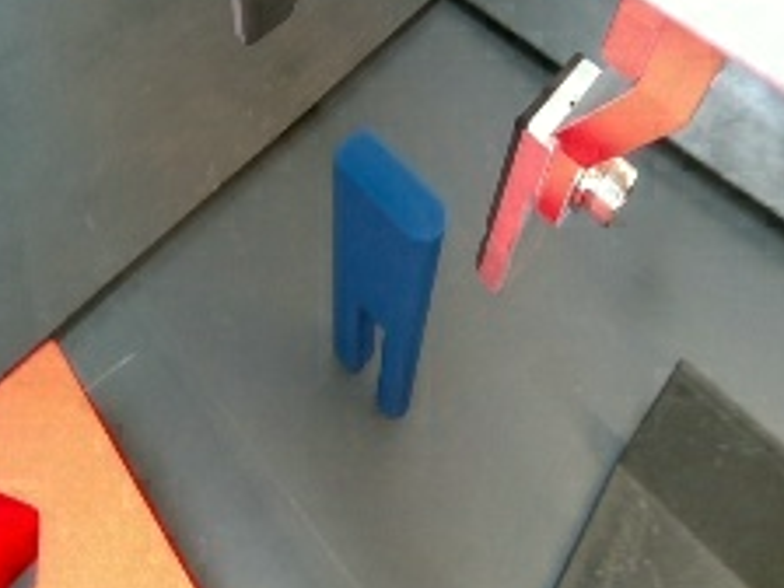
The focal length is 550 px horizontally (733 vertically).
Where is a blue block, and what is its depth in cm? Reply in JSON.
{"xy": [390, 222], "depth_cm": 16.7}
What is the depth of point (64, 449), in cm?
18.1
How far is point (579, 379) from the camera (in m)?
0.250
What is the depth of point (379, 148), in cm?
17.7
